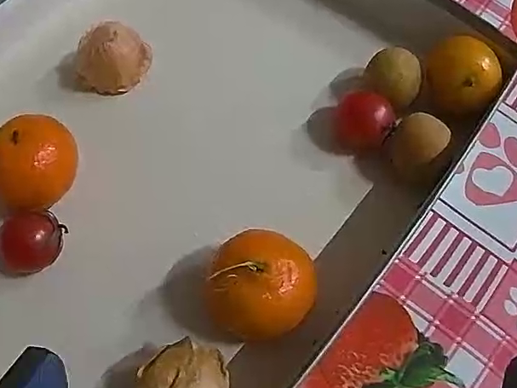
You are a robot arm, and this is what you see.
Prompt: Sliding a ruler held flat across the picture from its bottom edge upward, which of the husked physalis or the mandarin at pixel <259, 282> does the ruler reach first?
Response: the husked physalis

Prompt: Sliding a ruler held flat across the picture from its top edge downward, which of the mandarin at pixel <259, 282> or the husked physalis does the ruler reach first?
Response: the mandarin

